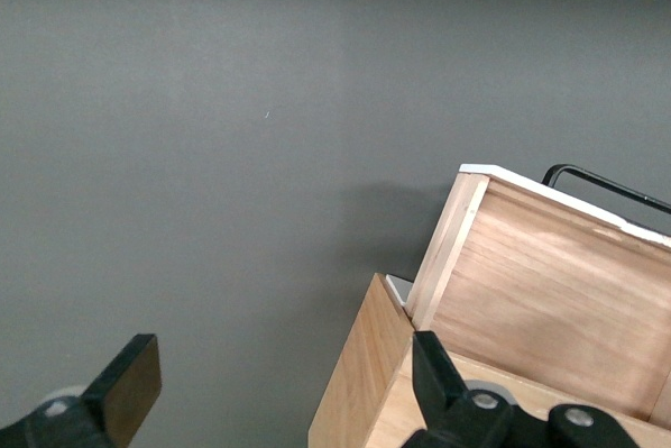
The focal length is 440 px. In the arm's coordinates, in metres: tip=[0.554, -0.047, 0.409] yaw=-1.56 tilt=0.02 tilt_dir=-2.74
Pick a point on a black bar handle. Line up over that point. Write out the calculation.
Black bar handle: at (550, 180)
Where the gripper would land: (305, 210)
Offset right in the picture ≈ 0.252 m
Offset up in the picture ≈ 0.046 m
Picture right, in the arm's axes = (cos(yaw), sin(yaw)) = (cos(-1.56), sin(-1.56)) = (0.011, -1.000)
Picture up, in the arm's axes = (-sin(yaw), cos(yaw)) = (1.000, 0.011)
Move = offset right * picture right + offset up * picture up = 0.252 * (0.011, -1.000) + 0.046 * (1.000, 0.011) = (0.049, -0.251) m
Goal = tip + move = (0.554, -0.047) + (0.049, -0.251) = (0.603, -0.298) m
Length of the move = sqrt(0.049^2 + (-0.251)^2) = 0.256 m
Lined up to begin with (within 0.02 m)? 0.256 >= 0.02, so no
